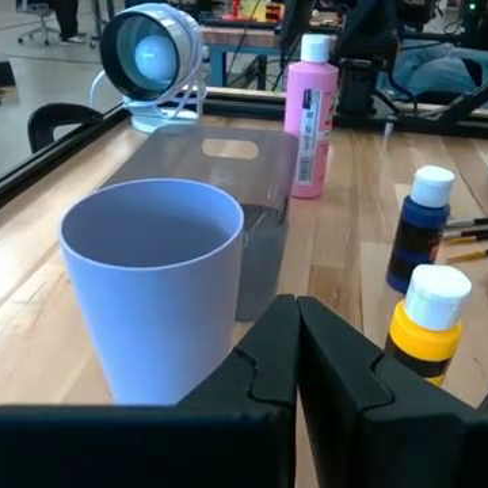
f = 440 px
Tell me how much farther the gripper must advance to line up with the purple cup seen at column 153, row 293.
5.1 centimetres.

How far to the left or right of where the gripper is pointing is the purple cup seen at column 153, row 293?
4.9 centimetres to the left.

